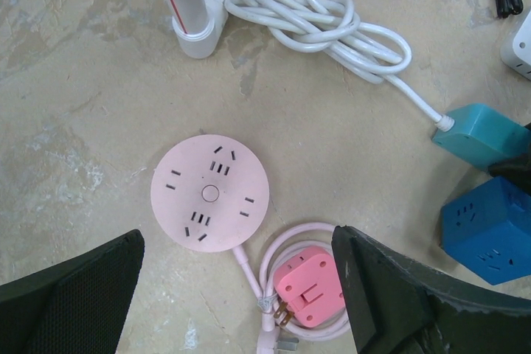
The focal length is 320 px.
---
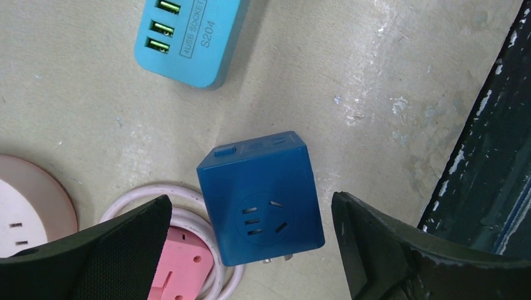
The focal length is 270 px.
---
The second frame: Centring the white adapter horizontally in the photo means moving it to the right.
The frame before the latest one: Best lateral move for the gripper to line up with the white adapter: right.
